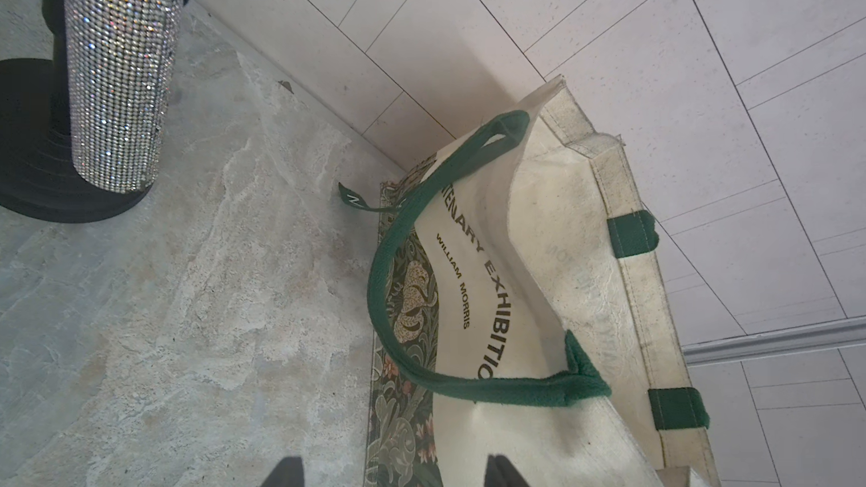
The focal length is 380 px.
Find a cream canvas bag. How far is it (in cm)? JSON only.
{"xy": [529, 358], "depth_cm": 22.7}
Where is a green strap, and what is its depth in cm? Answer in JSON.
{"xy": [678, 409], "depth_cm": 32.7}
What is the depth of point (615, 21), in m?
0.383
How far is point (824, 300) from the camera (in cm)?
61.5
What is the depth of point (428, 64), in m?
0.431
